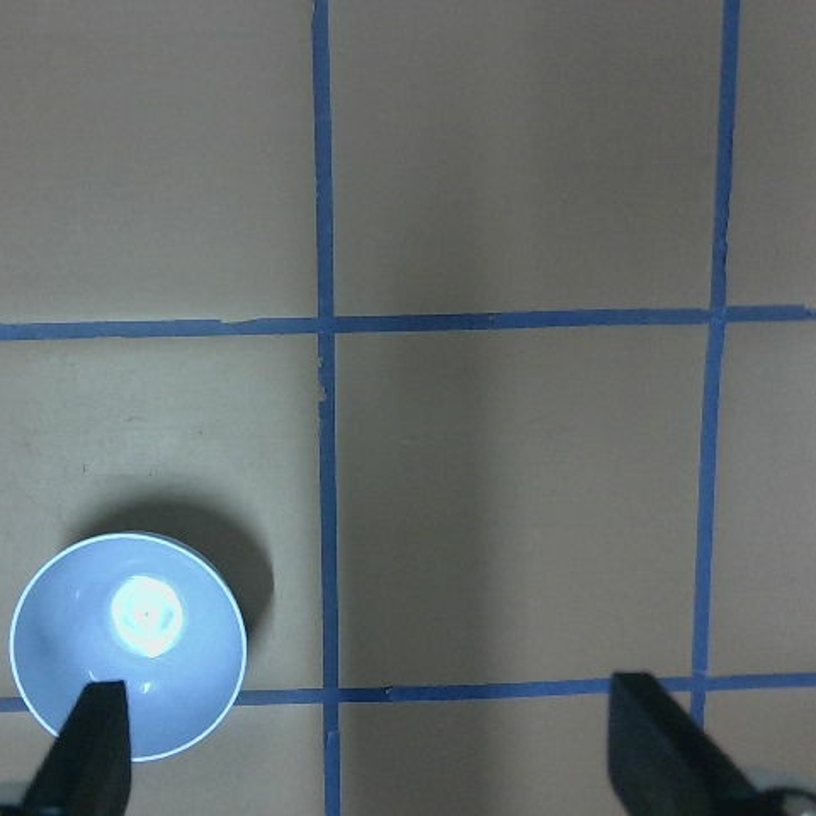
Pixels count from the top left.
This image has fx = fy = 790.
By how much should the gripper move forward to bring its tips level with the blue bowl at pixel [128, 646]? A rough figure will do.
325 millimeters.
Sideways, where's the blue bowl at pixel [128, 646] compared to the fingertips? A rough figure will do.
Left by 122 millimeters.
